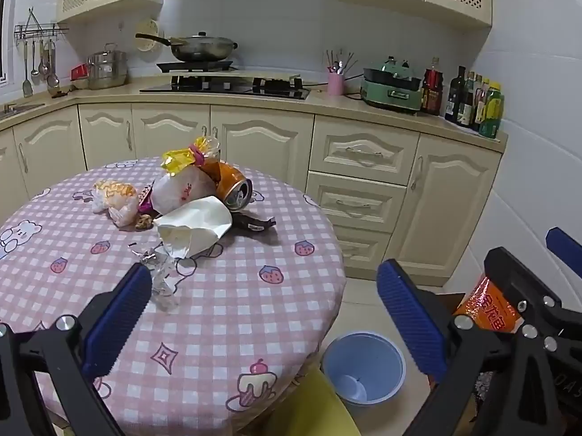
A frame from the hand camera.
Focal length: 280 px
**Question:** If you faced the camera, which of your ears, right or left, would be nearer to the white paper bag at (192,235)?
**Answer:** Right

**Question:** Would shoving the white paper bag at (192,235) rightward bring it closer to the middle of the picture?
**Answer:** Yes

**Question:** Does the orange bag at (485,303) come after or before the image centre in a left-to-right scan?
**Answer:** After

